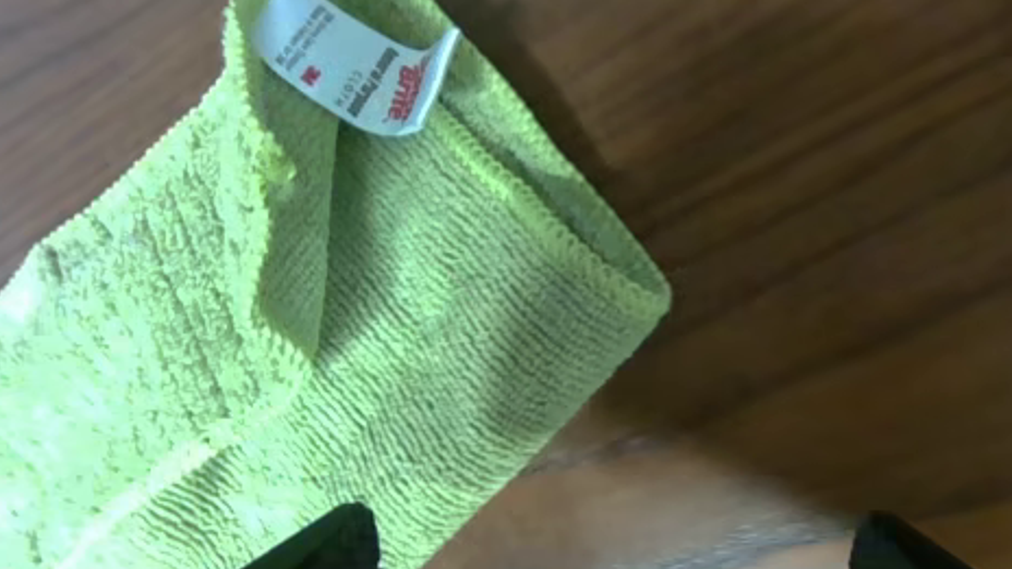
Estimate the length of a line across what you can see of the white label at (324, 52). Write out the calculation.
Actual span ≈ 3.1 cm
Opposite edges: (253, 29), (438, 89)
Span in pixels = √((438 - 253)² + (89 - 29)²) = 194 px
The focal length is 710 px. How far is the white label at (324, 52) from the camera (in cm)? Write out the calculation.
Depth = focal length × actual span / span in pixels = 710 × 3.1 / 194 = 11.3 cm
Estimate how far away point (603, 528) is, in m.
0.13
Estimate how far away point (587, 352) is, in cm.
12.9
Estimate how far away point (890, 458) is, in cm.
11.8
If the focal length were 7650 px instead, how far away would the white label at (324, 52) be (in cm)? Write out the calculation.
Depth = focal length × actual span / span in pixels = 7650 × 3.1 / 194 = 122.2 cm
